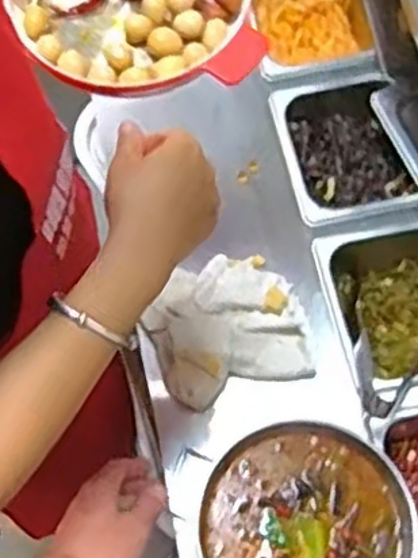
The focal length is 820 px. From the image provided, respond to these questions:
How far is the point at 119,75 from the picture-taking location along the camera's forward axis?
0.69 meters

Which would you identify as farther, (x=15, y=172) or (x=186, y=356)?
(x=186, y=356)

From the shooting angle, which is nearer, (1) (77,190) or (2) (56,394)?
(2) (56,394)

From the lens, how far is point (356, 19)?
1.06 m

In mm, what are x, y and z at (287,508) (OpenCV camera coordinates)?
(68, 201, 728)

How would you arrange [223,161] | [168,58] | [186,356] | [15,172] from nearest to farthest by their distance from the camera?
[15,172], [168,58], [186,356], [223,161]

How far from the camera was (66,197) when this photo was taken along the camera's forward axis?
60.0 centimetres

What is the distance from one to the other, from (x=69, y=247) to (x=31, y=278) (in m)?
0.07

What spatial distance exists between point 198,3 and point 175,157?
9.49 inches

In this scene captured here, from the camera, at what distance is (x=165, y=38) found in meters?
0.70

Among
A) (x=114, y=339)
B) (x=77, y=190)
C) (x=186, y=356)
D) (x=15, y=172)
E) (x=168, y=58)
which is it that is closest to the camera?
(x=15, y=172)

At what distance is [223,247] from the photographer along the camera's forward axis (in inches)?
34.63

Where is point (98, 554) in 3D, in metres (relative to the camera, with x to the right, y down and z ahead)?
(-0.080, 0.197, 0.584)

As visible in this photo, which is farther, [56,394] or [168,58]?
[168,58]

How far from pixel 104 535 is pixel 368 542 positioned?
0.810 ft

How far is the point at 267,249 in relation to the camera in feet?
2.89

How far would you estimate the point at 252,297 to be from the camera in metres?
0.83

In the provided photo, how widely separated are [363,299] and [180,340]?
0.814 ft

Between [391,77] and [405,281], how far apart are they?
22.7cm

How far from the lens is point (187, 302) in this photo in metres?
0.81

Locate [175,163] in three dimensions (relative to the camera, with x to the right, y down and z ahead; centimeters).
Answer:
(-2.2, -7.5, 53.5)

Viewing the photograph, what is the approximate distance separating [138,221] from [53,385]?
112 mm

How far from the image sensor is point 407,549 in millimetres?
710
